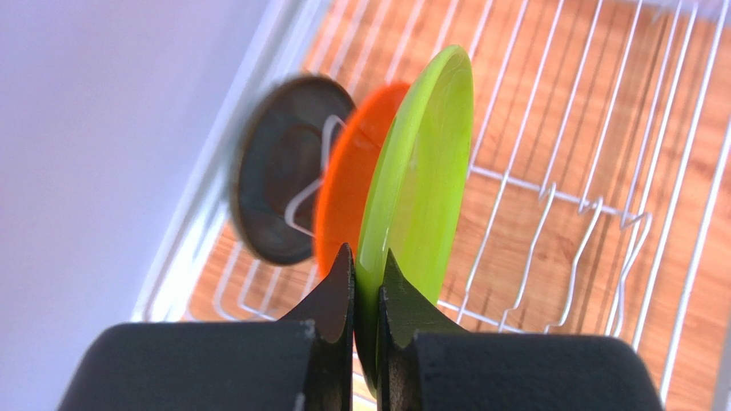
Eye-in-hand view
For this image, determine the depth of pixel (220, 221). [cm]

34.9

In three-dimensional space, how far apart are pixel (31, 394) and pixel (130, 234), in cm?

14.7

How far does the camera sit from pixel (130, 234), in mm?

336

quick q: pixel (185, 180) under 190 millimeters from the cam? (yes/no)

no

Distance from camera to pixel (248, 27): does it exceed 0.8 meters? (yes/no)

no

